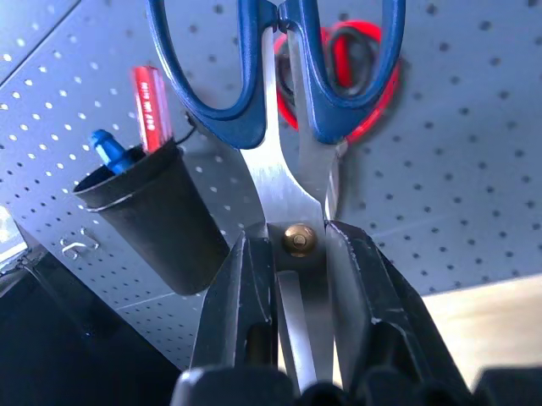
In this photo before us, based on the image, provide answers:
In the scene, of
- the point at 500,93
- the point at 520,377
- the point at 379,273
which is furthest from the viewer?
the point at 500,93

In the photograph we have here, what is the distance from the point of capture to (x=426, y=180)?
272 mm

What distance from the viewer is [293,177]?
96 mm

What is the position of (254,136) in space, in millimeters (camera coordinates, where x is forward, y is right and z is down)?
(93, -5, -19)

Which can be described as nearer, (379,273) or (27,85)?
(379,273)

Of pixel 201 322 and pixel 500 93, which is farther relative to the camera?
pixel 500 93

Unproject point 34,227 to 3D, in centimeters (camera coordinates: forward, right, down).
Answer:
(44.5, -31.9, 3.0)

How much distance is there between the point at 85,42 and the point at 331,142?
10.90 inches

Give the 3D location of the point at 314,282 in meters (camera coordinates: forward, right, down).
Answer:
(0.098, 0.013, 0.022)

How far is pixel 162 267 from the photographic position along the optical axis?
0.886 feet

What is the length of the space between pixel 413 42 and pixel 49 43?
29.5cm

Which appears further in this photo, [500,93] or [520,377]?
[500,93]

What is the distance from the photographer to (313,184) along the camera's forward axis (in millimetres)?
97

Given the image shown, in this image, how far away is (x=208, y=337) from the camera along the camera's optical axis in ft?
0.202

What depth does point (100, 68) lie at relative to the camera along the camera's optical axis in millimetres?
285

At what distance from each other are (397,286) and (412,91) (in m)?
0.204

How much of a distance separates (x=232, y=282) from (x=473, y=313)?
1.065ft

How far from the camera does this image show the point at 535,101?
0.724ft

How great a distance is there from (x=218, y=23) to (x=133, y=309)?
425mm

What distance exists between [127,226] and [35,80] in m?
0.188

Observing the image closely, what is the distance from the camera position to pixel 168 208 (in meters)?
0.245

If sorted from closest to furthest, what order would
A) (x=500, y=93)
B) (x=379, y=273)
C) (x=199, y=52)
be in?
1. (x=379, y=273)
2. (x=500, y=93)
3. (x=199, y=52)

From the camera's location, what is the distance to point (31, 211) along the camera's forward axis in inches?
16.69
